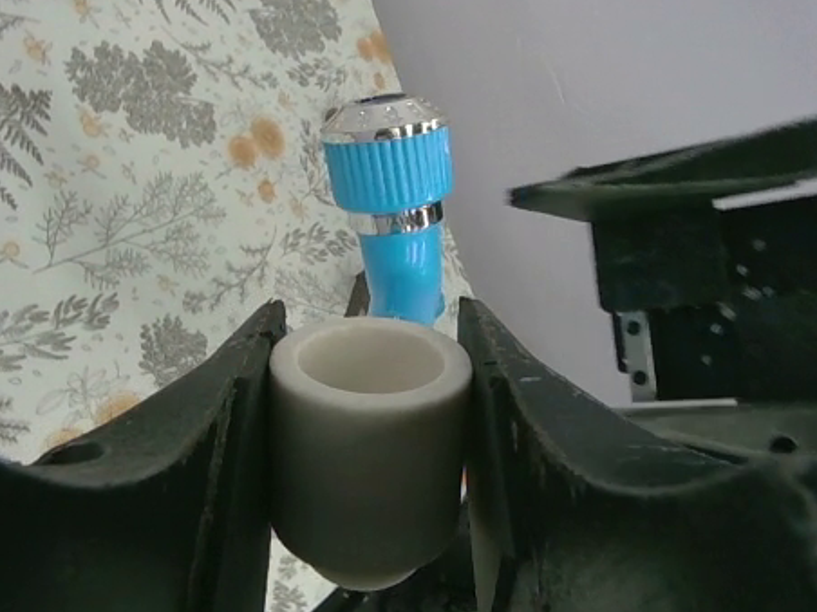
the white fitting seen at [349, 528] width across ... 3 cm.
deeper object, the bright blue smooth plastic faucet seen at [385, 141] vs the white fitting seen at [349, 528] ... The bright blue smooth plastic faucet.
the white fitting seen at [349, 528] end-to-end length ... 5 cm.
